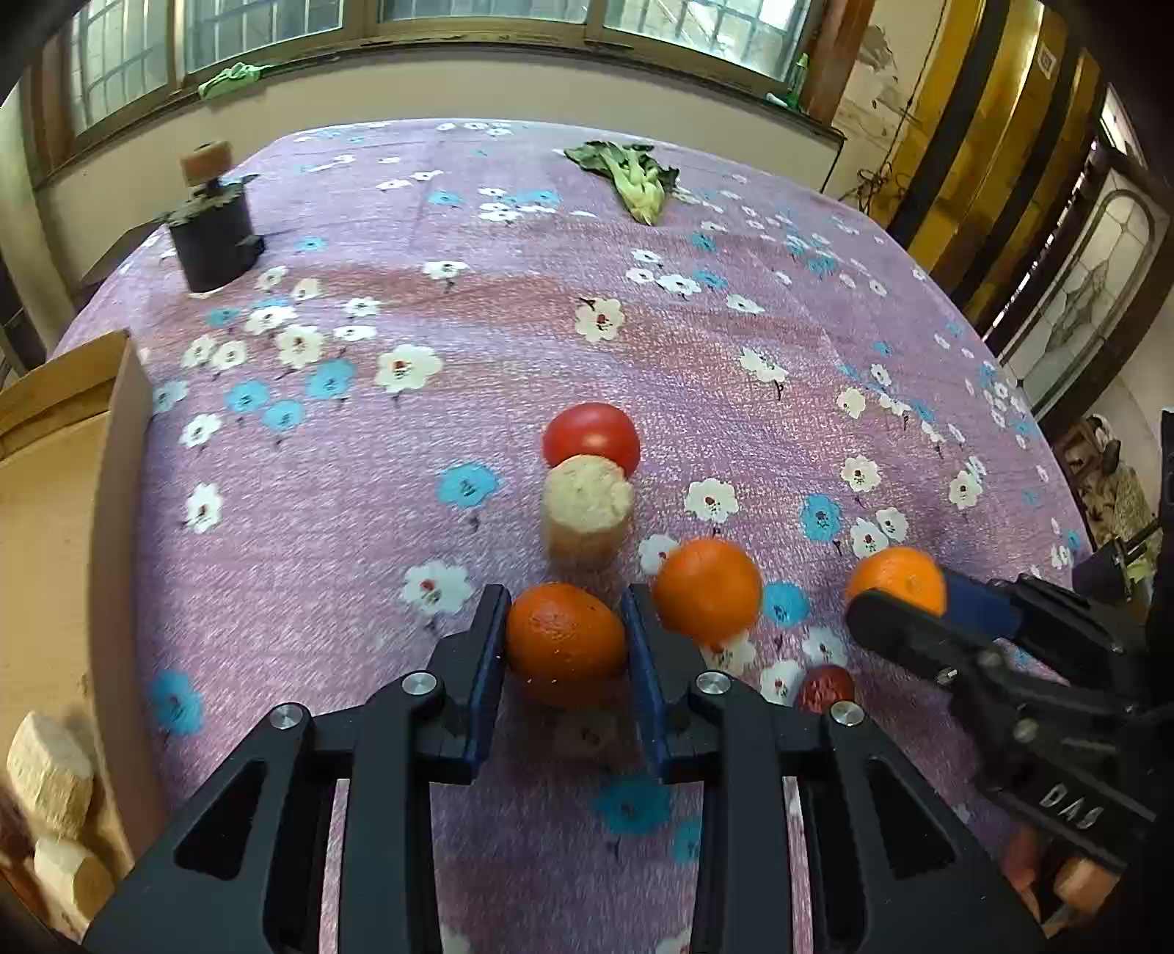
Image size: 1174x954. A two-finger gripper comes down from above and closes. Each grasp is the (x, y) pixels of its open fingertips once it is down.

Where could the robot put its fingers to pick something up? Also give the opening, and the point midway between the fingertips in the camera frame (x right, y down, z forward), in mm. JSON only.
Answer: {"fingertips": [[501, 523], [646, 536]], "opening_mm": 47, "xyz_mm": [3, 16, 143]}

